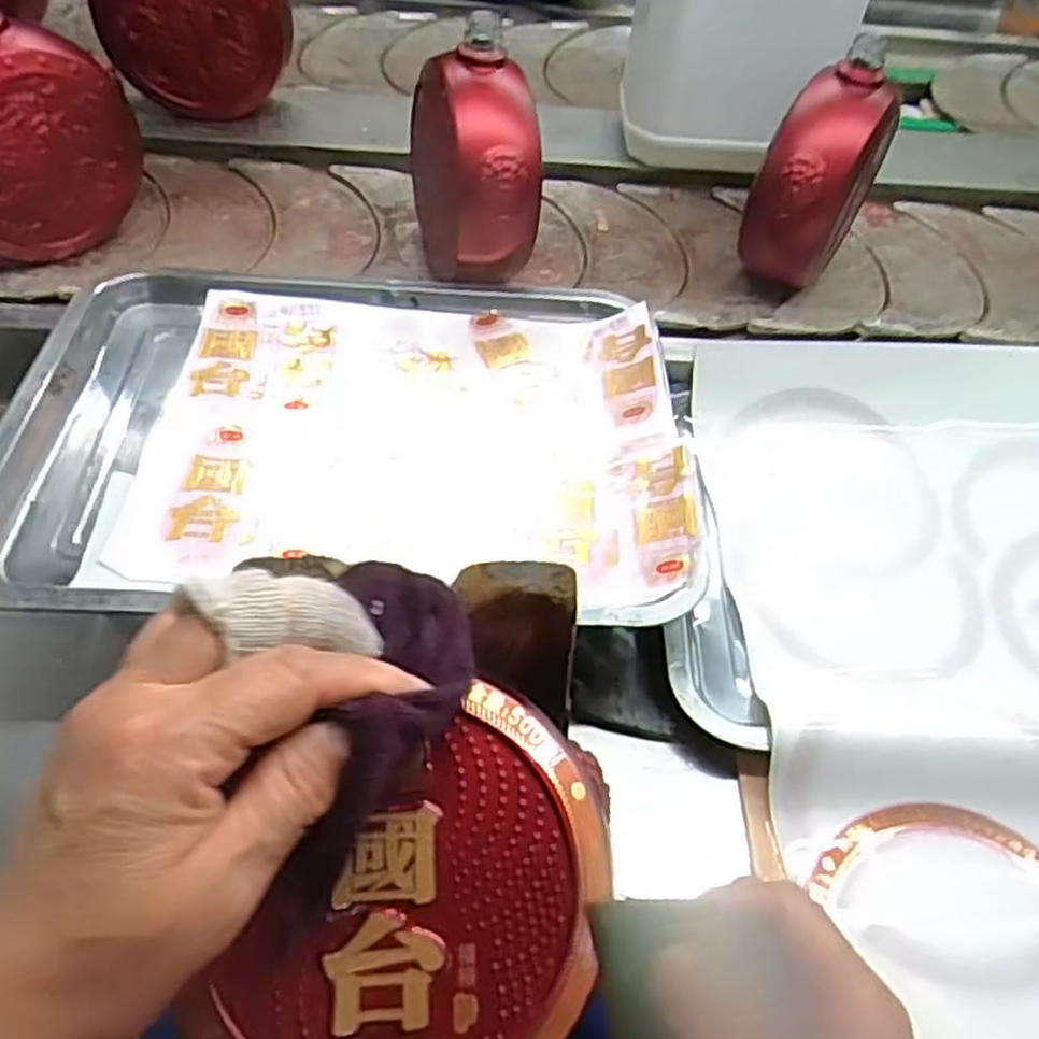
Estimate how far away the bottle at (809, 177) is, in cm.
57.9
